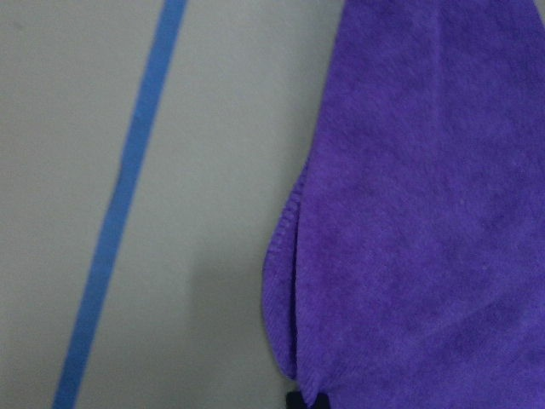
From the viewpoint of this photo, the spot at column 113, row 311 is 17.7 cm away.
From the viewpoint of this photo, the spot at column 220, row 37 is 17.2 cm away.
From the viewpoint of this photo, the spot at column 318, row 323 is 16.7 cm away.
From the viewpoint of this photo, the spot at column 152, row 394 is 17.8 cm away.
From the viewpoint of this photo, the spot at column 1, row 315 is 17.6 cm away.
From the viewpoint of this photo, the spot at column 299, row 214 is 17.1 cm away.
